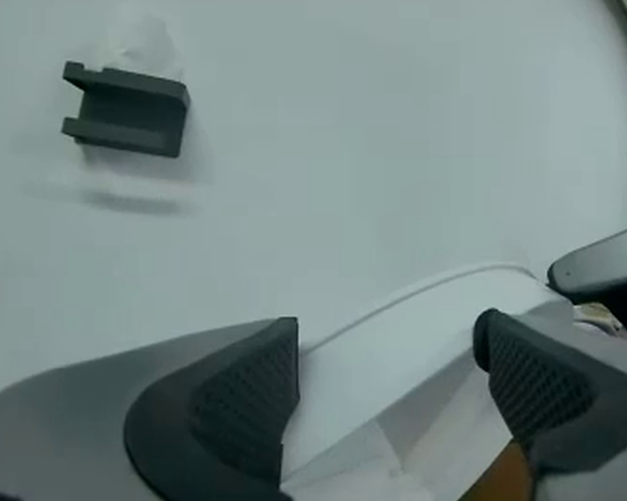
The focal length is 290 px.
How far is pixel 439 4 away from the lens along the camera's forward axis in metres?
0.490

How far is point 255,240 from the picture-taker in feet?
1.695

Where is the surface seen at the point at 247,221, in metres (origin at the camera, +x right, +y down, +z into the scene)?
(-0.113, -0.048, 0.504)

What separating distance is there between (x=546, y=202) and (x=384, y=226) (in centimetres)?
71.4

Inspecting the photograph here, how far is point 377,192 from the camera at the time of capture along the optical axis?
22.30 inches

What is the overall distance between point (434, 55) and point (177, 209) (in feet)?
2.060

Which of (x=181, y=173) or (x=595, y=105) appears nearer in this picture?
(x=181, y=173)

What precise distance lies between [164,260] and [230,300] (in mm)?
129

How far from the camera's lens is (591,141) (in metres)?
0.872

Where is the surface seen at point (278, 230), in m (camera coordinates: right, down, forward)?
(-0.063, -0.034, 0.524)

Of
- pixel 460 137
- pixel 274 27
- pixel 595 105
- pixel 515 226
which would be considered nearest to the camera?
pixel 274 27

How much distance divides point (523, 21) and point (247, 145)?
990mm

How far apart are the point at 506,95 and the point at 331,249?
26.99 inches

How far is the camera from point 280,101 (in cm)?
46.5

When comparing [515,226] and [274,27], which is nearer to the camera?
[274,27]

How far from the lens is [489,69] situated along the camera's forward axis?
0.582m

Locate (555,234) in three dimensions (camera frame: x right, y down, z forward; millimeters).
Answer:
(923, -17, 862)

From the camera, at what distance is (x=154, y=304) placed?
1.609 feet

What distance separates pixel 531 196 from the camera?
0.755 meters

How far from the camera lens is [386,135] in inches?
21.31

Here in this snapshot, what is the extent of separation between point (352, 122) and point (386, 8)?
0.283 meters

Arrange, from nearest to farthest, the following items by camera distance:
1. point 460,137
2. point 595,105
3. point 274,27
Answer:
point 274,27, point 460,137, point 595,105

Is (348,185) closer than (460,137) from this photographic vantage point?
Yes
